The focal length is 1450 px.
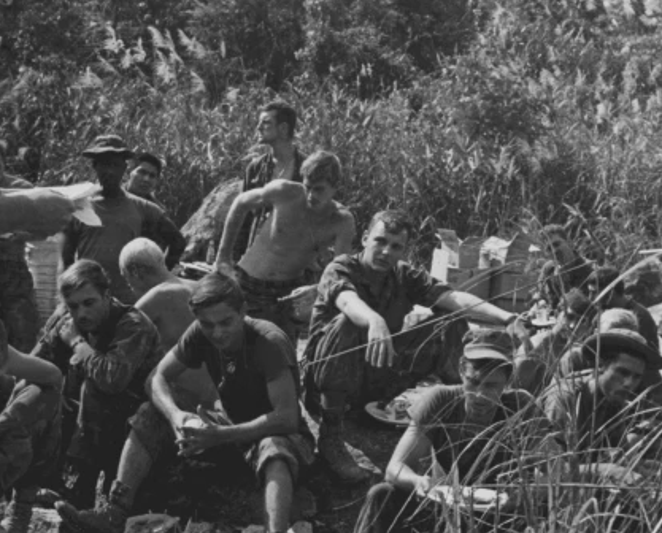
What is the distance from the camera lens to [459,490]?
389cm

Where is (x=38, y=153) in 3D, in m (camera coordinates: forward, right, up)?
(13.24, -2.69, 1.04)

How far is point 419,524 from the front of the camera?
5.29 m

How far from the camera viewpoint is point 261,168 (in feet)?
28.9

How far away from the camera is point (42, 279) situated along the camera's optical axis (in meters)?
9.03

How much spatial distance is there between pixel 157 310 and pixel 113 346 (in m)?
0.56

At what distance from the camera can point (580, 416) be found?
178 inches

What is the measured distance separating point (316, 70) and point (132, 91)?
14.2 ft

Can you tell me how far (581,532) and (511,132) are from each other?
8.83m

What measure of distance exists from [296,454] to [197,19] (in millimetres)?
13179

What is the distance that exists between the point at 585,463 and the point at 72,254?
440 centimetres

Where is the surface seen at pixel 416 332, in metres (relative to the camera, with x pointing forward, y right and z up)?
(7.02, 0.41, -0.32)

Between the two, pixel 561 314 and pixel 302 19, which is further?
pixel 302 19

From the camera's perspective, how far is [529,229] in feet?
32.6

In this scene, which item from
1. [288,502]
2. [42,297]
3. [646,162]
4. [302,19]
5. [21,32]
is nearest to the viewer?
[288,502]

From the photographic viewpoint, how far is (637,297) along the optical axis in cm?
954

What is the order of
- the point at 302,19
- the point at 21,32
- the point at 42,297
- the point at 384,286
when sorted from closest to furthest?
the point at 384,286
the point at 42,297
the point at 21,32
the point at 302,19

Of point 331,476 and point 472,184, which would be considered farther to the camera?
point 472,184

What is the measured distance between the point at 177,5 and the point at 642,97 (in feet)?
21.9

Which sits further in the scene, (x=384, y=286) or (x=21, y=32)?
(x=21, y=32)

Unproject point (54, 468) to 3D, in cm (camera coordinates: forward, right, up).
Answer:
(635, -122, -89)

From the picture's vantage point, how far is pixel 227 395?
6.34 m

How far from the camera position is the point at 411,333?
7.03m
